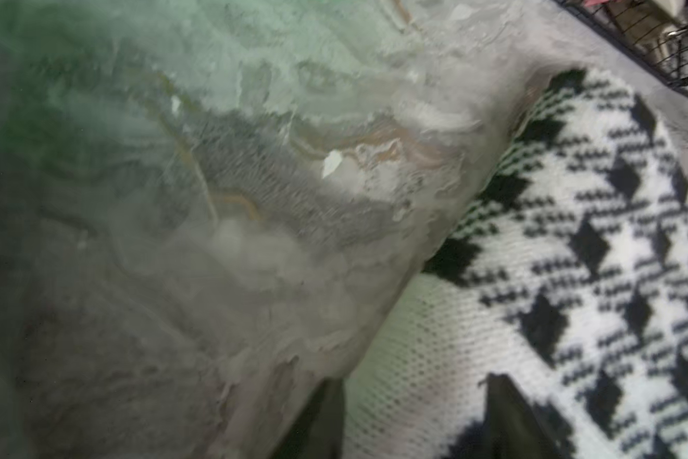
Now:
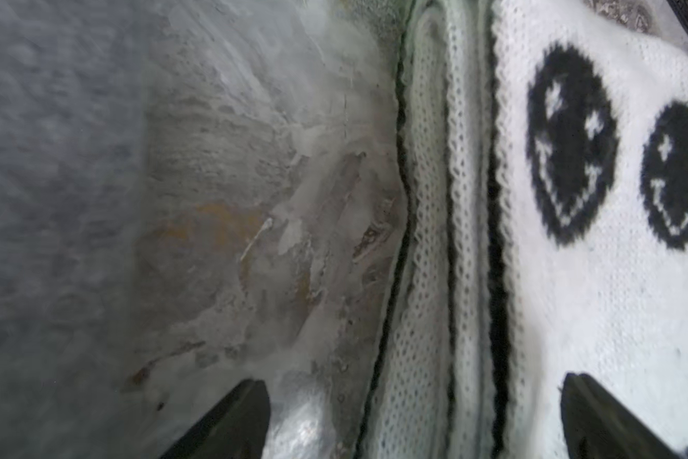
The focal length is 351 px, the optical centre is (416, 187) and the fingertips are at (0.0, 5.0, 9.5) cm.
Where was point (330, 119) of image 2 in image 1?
[256, 337]
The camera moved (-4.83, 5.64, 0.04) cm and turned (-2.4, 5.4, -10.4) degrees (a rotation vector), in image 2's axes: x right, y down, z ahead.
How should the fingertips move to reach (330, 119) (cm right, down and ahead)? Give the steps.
In image 1: (256, 337)
Lens distortion: small
With the camera's turn undone = (256, 337) rotated by (2.4, -5.4, 10.4) degrees = (193, 292)
Shift in y = 292 - 119 = 173 px
Pixels from centre = 292 - 187 = 105 px
Depth = (focal length * move down - pixels from centre * move ahead) / shift = (351 * 5.64 - 105 * 0.04) / 173 = (1979.64 - 4.2) / 173 = 1975.44 / 173 = 11.4 cm
Right of the camera = (x - centre x) * depth / focal length = (330 - 416) * 11.4 / 351 = -2.8 cm
Down from the camera = (y - centre y) * depth / focal length = (119 - 187) * 11.4 / 351 = -2.2 cm
Offset = (right, down, depth) - fingertips = (-2.8, -2.2, 11.4) - (0.0, 5.0, 9.5) = (-2.8, -7.2, 1.9) cm
Between the fingers? no
